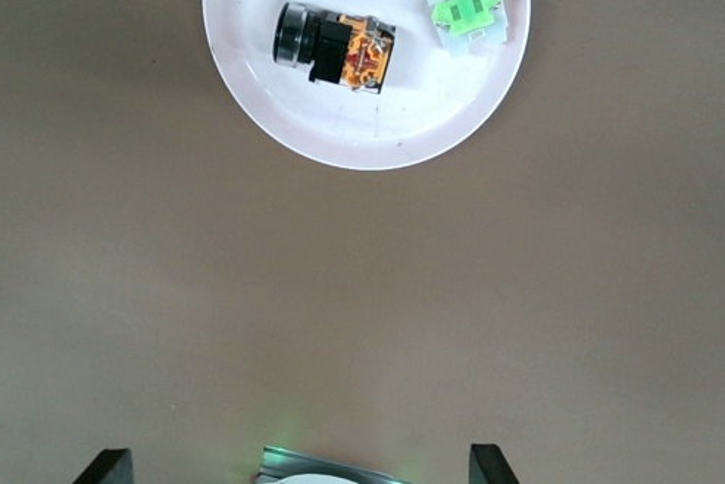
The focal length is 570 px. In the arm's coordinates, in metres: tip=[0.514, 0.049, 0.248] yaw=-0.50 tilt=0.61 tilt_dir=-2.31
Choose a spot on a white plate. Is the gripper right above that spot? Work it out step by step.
White plate: at (352, 141)
Spot straight below the gripper: (387, 89)
Offset right in the picture ≈ -0.022 m
Offset up in the picture ≈ -0.036 m
Picture right, in the arm's axes = (cos(yaw), sin(yaw)) = (cos(-0.50), sin(-0.50)) = (0.878, -0.479)
Picture up, in the arm's axes = (-sin(yaw), cos(yaw)) = (0.479, 0.878)
Move = offset right * picture right + offset up * picture up = -0.022 * (0.878, -0.479) + (-0.036) * (0.479, 0.878) = (-0.037, -0.021) m
New position = tip + move = (0.514, 0.049) + (-0.037, -0.021) = (0.477, 0.028) m
Distance to move = sqrt((-0.037)^2 + (-0.021)^2) = 0.043 m
Lined up (within 0.02 m)? 0.043 >= 0.02, so no
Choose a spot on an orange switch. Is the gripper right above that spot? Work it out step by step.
Orange switch: at (340, 47)
Spot straight below the gripper: (387, 89)
Offset right in the picture ≈ -0.025 m
Offset up in the picture ≈ 0.036 m
Picture right, in the arm's axes = (cos(yaw), sin(yaw)) = (cos(-0.50), sin(-0.50)) = (0.878, -0.479)
Picture up, in the arm's axes = (-sin(yaw), cos(yaw)) = (0.479, 0.878)
Move = offset right * picture right + offset up * picture up = -0.025 * (0.878, -0.479) + 0.036 * (0.479, 0.878) = (-0.005, 0.044) m
New position = tip + move = (0.514, 0.049) + (-0.005, 0.044) = (0.509, 0.093) m
Distance to move = sqrt((-0.005)^2 + 0.044^2) = 0.044 m
Lined up (within 0.02 m)? 0.044 >= 0.02, so no
